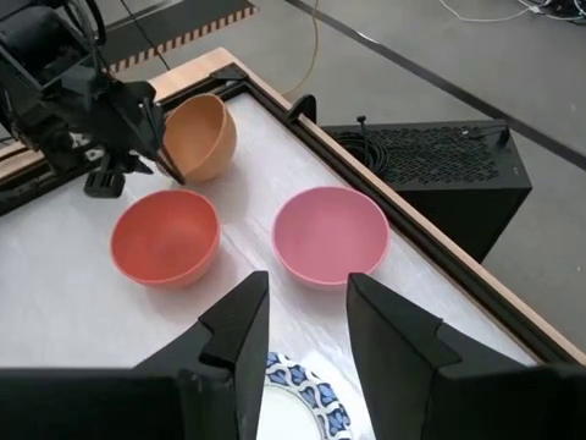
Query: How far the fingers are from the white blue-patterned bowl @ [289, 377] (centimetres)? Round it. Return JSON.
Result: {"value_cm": 37}
